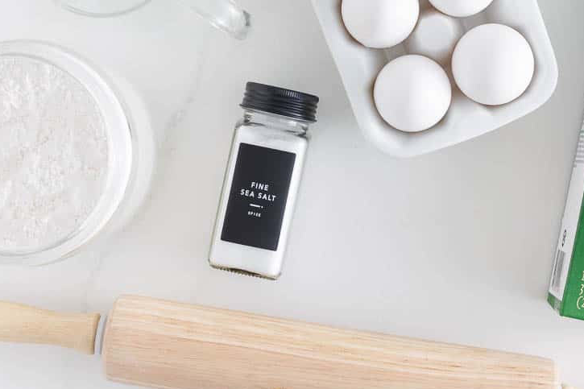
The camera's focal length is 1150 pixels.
How much does the salt shaker measure along its longest side? [cm] Digits only. Answer: 10.3
What does the salt shaker measure across? [cm] Digits only. Answer: 4.1
If I'm looking through this camera, how far away is the wooden rolling pin? [cm] Digits only. Answer: 62.7
